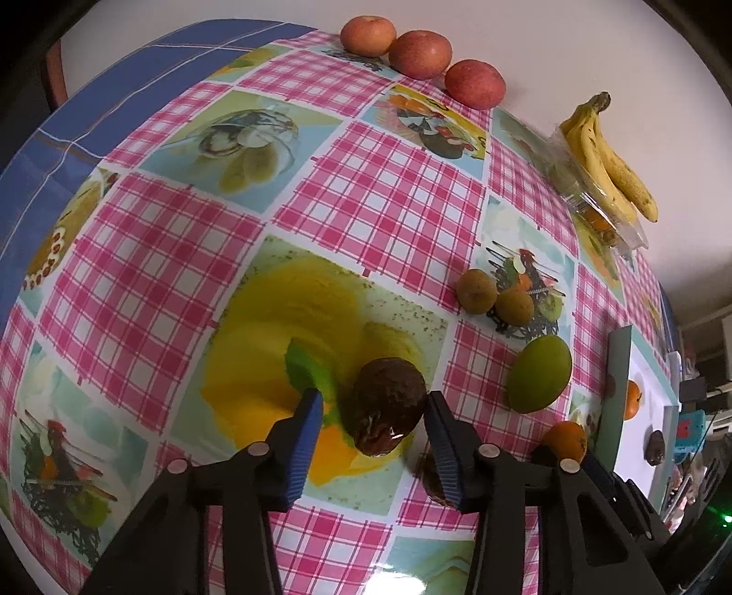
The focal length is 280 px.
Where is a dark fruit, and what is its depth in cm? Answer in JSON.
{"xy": [389, 405], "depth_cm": 11.2}
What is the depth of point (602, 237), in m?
0.27
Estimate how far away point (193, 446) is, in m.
0.10
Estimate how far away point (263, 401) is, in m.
0.12
